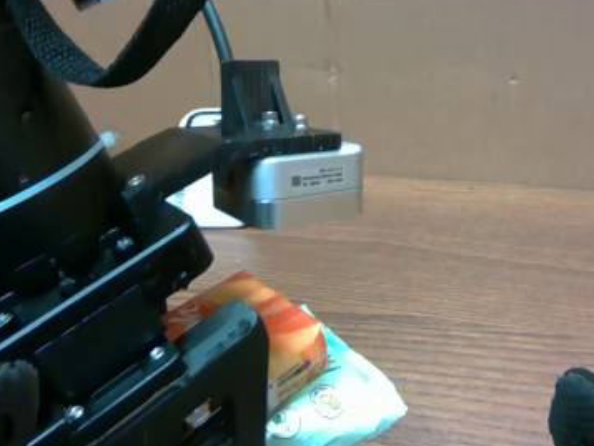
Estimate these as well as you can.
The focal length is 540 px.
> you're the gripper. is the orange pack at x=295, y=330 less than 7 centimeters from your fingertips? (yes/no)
no
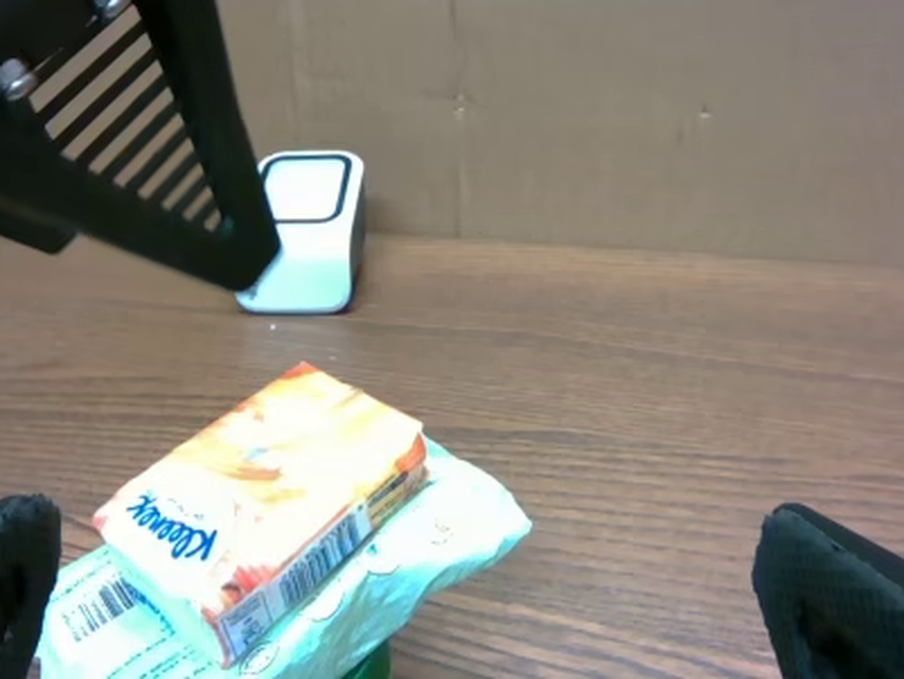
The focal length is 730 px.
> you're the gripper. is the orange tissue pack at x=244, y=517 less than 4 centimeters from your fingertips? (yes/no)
no
